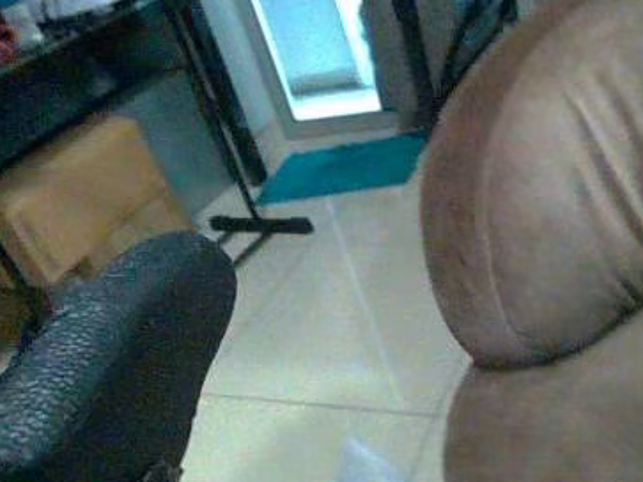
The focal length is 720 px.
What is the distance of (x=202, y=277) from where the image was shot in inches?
3.60

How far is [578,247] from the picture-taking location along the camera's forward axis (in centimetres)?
70.4

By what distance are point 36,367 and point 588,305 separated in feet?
2.370

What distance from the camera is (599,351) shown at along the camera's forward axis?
71.4 centimetres

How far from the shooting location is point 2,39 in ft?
4.554

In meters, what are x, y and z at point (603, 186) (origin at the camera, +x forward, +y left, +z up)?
(0.707, -0.288, 0.055)

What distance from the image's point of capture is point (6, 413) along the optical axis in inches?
2.47

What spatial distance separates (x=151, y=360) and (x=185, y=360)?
0.010 m

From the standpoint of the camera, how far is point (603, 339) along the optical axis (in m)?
0.730

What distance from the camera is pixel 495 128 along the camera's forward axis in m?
0.694

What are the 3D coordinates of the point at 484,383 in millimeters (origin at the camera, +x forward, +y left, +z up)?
(751, -174, -151)

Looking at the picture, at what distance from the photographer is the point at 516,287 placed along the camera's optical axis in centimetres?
69.0

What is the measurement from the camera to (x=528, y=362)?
732 millimetres

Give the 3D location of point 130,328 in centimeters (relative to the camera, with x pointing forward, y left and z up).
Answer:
(7.3, 1.8, -0.9)
